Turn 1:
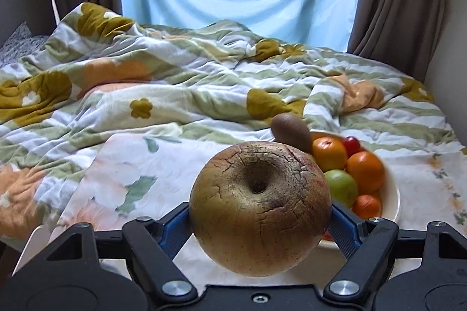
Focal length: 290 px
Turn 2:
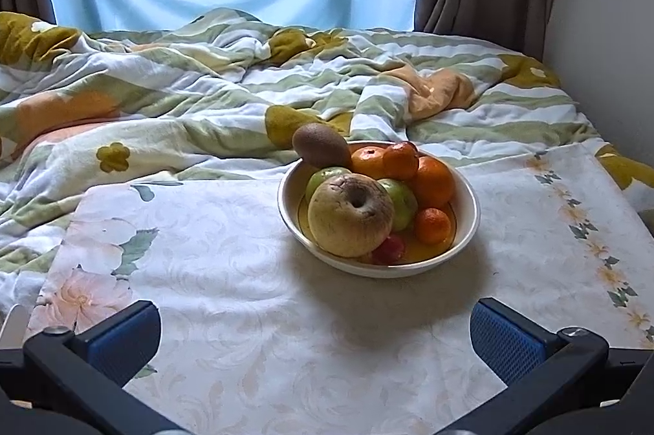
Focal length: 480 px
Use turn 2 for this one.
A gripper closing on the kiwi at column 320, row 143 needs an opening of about 5.6 cm.
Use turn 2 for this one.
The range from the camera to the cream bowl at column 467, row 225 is 45.3 cm.
